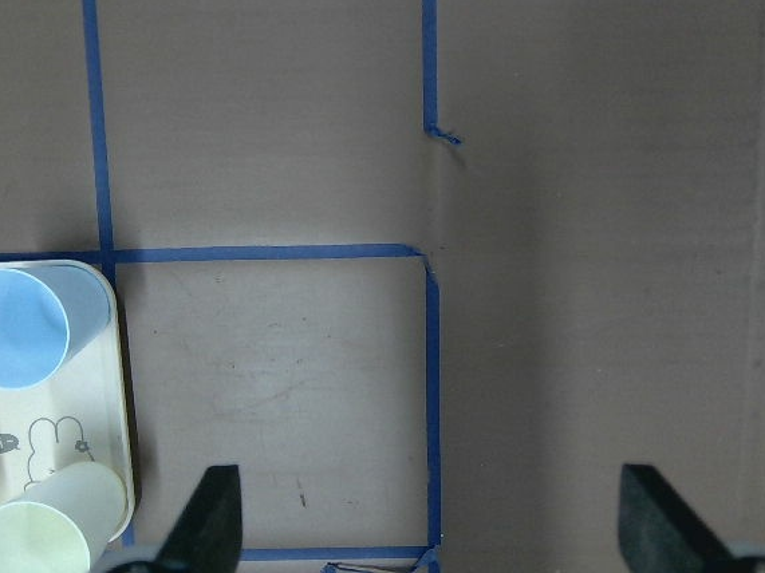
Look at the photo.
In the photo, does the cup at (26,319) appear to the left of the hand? Yes.
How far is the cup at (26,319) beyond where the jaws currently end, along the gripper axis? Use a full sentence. Looking down the gripper's axis, the fingertips are behind the cup at (26,319) by 28.4 cm.
